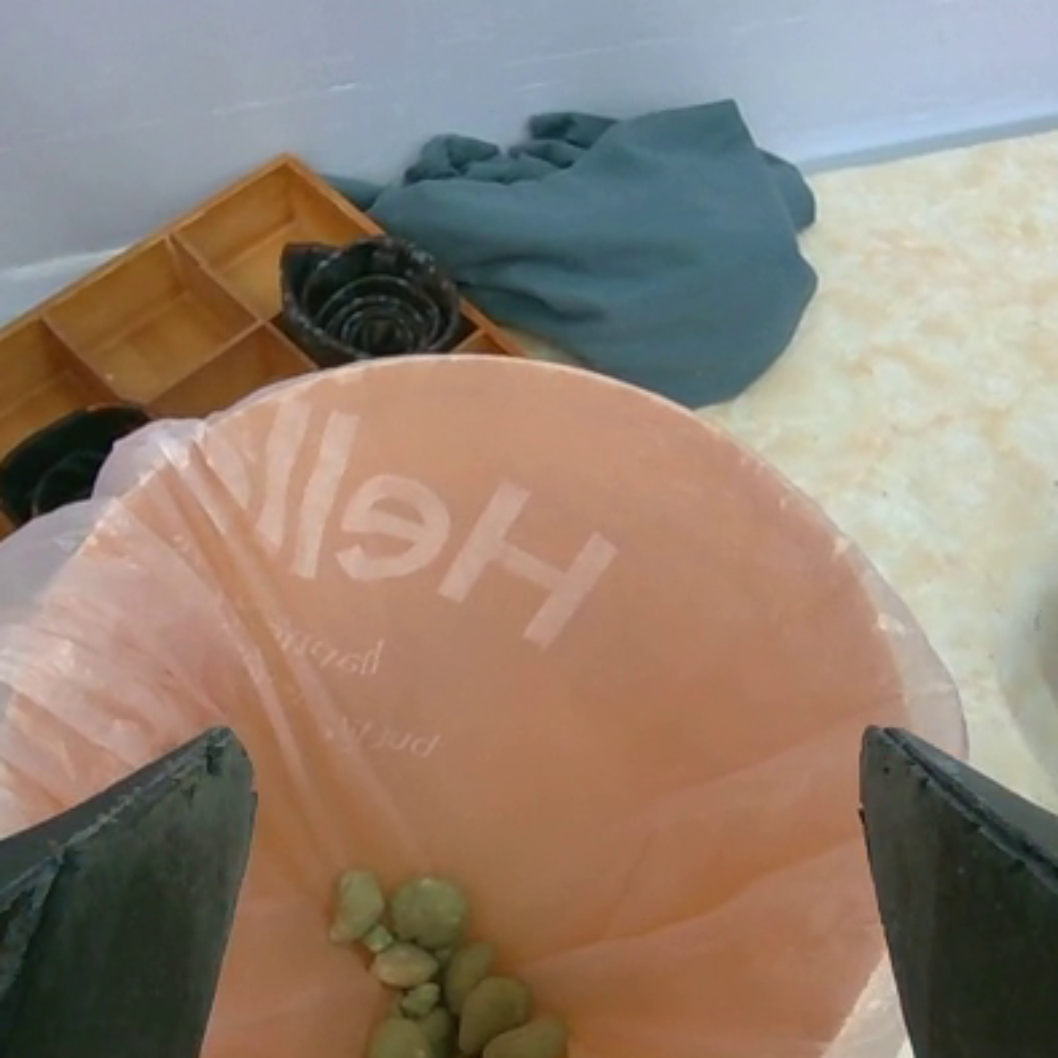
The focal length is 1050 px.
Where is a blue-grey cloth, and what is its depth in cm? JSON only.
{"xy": [635, 243], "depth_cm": 56.3}
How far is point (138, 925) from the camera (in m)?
0.109
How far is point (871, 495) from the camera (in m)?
0.598
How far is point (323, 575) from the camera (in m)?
0.340
